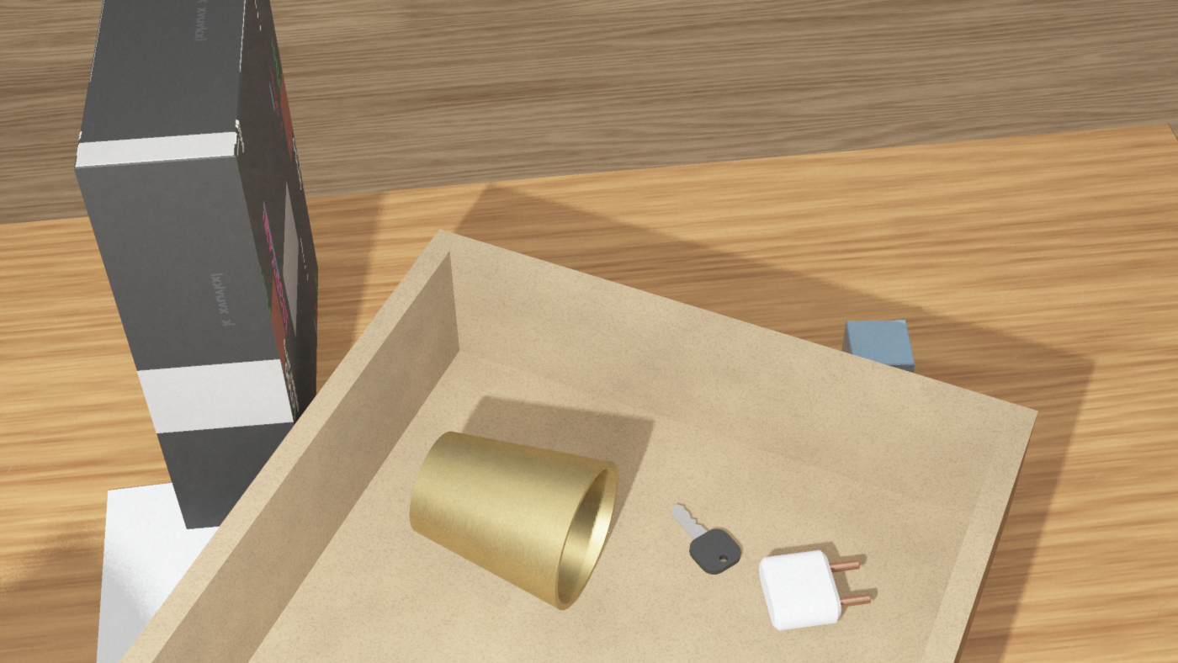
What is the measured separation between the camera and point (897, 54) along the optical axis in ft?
7.969

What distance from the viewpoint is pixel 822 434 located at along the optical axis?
0.783 meters

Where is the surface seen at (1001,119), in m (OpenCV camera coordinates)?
(0.584, -0.299, 2.322)

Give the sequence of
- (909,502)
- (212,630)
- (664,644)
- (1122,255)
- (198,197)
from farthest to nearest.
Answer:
(1122,255) > (909,502) > (664,644) > (212,630) > (198,197)

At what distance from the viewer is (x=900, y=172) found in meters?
0.956

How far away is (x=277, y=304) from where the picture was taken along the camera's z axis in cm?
70.8

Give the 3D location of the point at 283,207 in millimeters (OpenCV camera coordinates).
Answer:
(-141, -57, 759)

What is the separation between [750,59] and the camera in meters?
2.424

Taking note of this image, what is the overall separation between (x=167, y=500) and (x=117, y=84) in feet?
0.754

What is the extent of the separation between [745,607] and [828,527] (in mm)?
62

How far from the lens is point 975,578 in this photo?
0.669 meters

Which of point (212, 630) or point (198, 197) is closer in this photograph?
point (198, 197)

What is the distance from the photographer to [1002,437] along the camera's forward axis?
72.0 centimetres

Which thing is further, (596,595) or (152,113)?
(596,595)

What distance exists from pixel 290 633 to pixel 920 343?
1.168ft

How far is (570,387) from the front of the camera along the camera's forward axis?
33.04 inches

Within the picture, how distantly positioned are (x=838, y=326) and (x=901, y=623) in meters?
0.189

